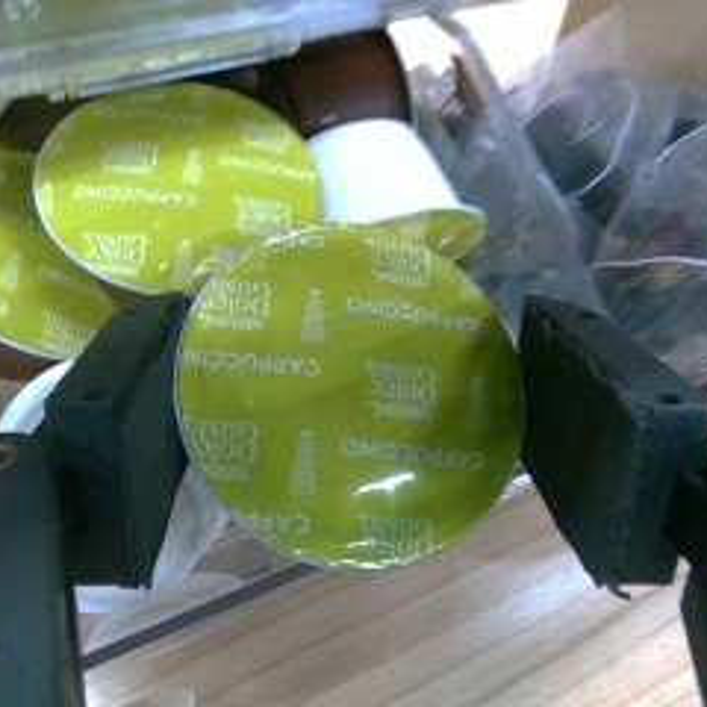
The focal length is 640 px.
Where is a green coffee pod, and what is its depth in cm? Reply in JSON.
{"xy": [352, 396], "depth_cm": 8.7}
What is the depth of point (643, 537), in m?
0.072
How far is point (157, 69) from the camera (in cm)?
11.2
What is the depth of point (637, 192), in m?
0.163
